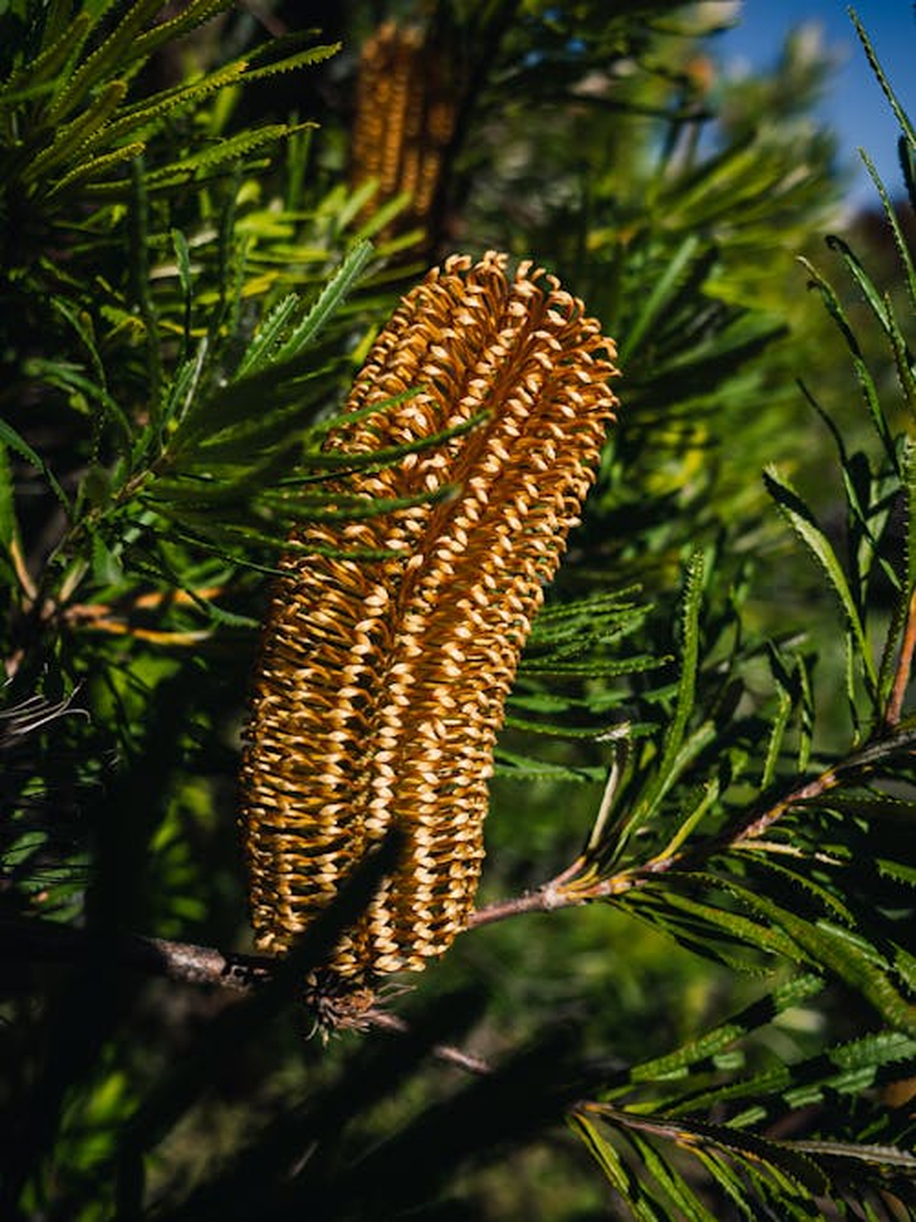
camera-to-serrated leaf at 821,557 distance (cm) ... 29.5
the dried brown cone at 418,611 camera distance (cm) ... 27.0
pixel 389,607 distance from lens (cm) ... 27.1
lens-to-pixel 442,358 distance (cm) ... 26.4
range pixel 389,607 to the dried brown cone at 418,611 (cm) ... 0.7
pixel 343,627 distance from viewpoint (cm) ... 27.4
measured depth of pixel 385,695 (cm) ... 27.2
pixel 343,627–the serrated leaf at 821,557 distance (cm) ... 11.6
